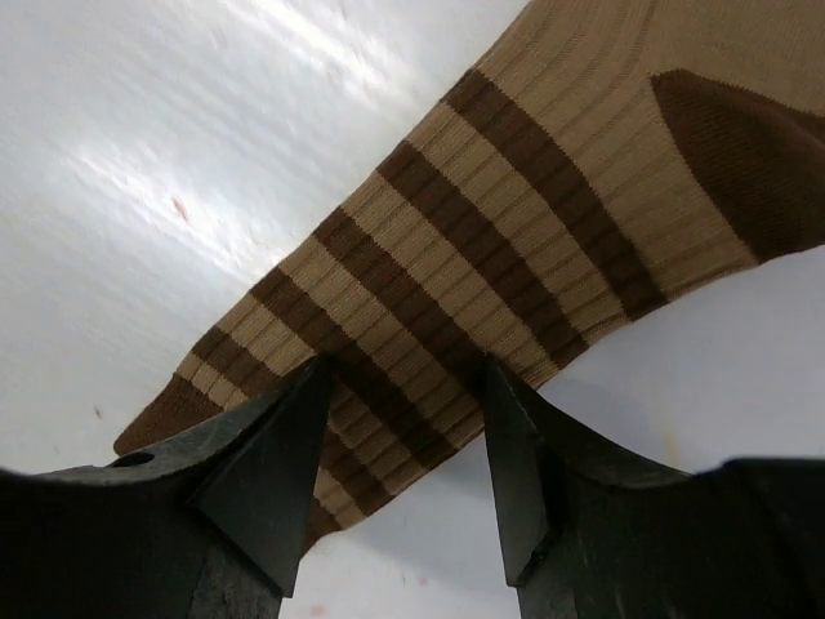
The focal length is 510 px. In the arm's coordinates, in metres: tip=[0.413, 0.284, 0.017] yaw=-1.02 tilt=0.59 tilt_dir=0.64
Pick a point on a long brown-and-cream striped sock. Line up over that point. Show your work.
Long brown-and-cream striped sock: at (625, 155)
Going straight down, the gripper lands at: (404, 369)
Offset right in the picture ≈ 0.056 m
Offset up in the picture ≈ 0.061 m
Picture right, in the arm's axes = (cos(yaw), sin(yaw)) = (cos(-1.02), sin(-1.02)) = (0.523, -0.852)
Picture up, in the arm's axes = (-sin(yaw), cos(yaw)) = (0.852, 0.523)
Move = offset right × picture right + offset up × picture up = 0.056 × (0.523, -0.852) + 0.061 × (0.852, 0.523) = (0.081, -0.016) m
Goal = tip + move = (0.413, 0.284) + (0.081, -0.016) = (0.494, 0.268) m
Length of the move = √(0.081² + (-0.016)²) = 0.083 m
Lined up before the move (within 0.02 m)? 0.083 ≥ 0.02, so no
